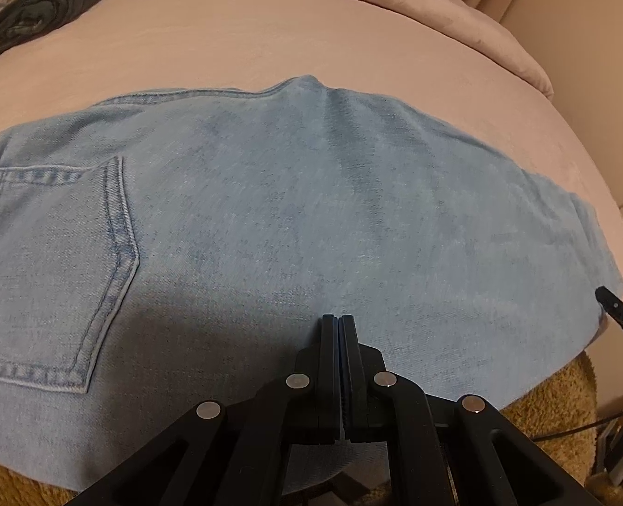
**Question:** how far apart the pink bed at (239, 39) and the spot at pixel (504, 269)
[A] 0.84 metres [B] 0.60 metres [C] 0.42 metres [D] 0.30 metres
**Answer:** D

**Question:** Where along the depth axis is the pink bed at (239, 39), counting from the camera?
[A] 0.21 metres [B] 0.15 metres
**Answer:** A

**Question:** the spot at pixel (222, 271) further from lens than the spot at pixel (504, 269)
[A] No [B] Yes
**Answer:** A

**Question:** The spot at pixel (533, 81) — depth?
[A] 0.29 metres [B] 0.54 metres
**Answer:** B

